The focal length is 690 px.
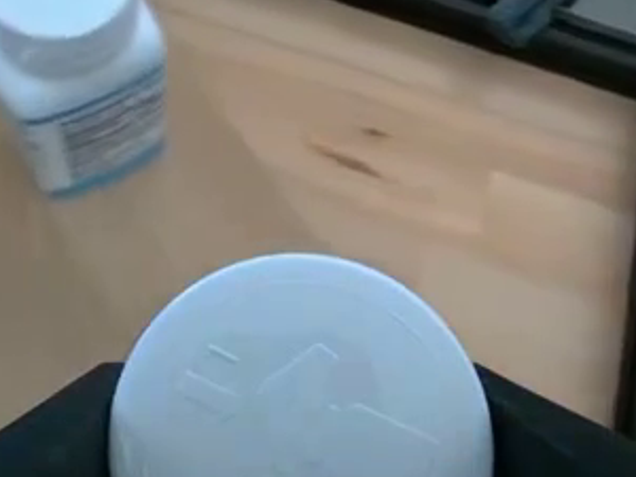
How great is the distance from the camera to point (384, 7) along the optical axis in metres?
0.342

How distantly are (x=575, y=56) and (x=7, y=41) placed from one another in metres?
0.270

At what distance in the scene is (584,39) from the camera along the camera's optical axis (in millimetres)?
347

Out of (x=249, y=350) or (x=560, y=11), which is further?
(x=560, y=11)

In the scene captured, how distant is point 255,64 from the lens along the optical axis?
32.1cm

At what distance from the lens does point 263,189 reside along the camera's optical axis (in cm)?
25.1

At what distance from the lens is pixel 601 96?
0.357 metres

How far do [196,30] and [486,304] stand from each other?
179 mm

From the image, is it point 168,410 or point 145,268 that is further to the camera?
point 145,268

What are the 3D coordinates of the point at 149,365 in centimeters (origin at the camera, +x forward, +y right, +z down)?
(8.7, -2.2, 1.6)

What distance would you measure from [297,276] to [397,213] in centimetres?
22.2

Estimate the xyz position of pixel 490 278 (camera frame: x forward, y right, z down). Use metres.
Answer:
(0.308, 0.073, 0.018)

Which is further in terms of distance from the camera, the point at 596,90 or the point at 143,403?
the point at 596,90

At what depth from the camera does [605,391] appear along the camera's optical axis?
0.301m

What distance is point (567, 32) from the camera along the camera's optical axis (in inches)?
13.60

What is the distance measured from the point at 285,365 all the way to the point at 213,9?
27.3 centimetres

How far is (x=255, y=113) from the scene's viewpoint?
1.022 ft
